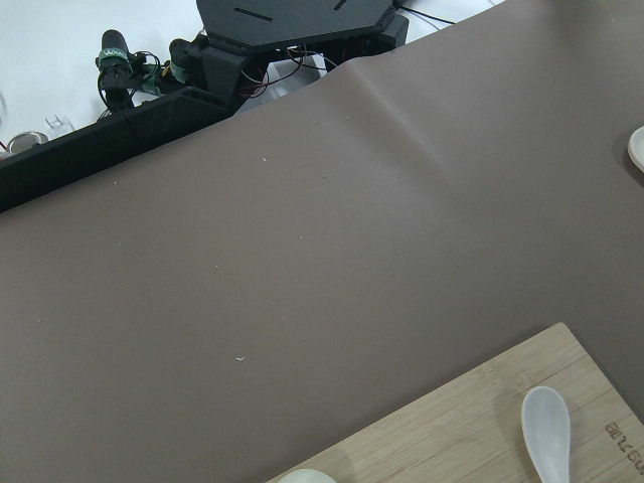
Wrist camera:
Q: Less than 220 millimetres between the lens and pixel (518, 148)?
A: Nope.
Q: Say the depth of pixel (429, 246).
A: 462 millimetres.
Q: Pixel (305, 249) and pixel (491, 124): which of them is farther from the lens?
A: Pixel (491, 124).
